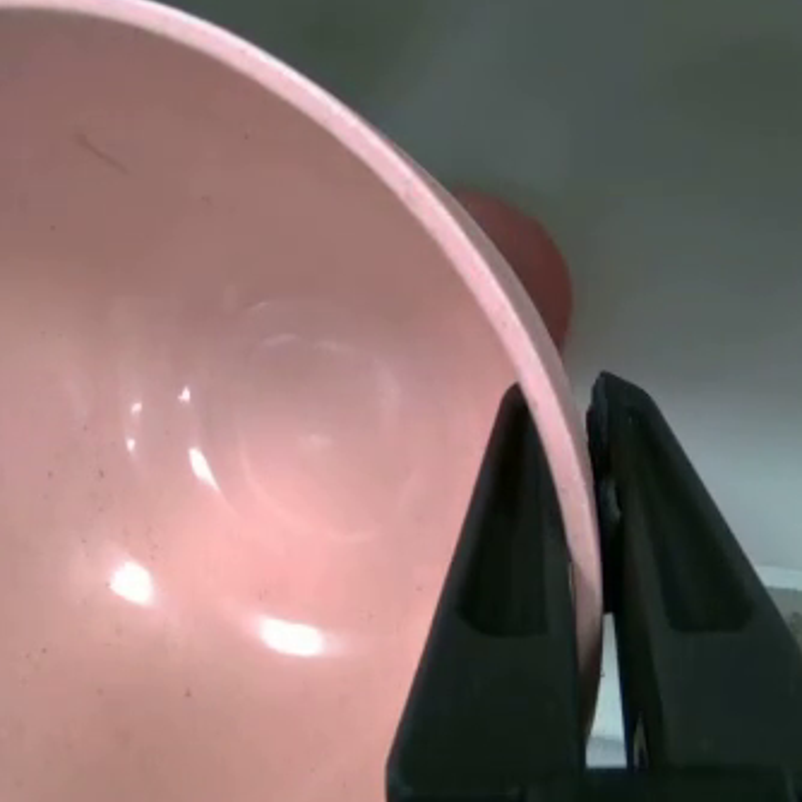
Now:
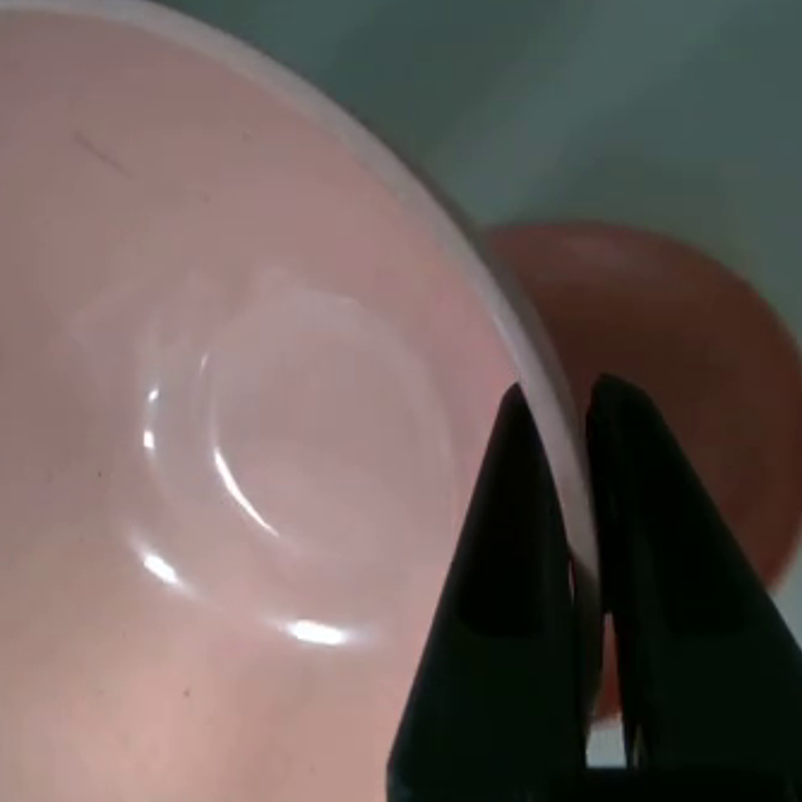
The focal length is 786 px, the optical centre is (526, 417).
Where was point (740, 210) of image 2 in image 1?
[540, 192]
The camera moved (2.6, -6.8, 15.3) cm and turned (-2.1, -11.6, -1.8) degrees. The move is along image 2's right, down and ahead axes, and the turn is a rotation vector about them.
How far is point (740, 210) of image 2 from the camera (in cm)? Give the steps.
In image 1: (540, 192)
Lens distortion: small
Without the rotation = (540, 192) rotated by (2.1, 11.6, 1.8) degrees = (711, 157)
Disparity in y = 157 − 210 = -53 px
Pixels from centre = 157 − 417 = -260 px
Depth = (focal length × move down − pixels from centre × move ahead) ÷ disparity = (786 × (-6.8) − (-260) × 15.3) ÷ (-53) = (-5344.8 − (-3978)) ÷ (-53) = -1366.8 ÷ (-53) = 25.8 cm
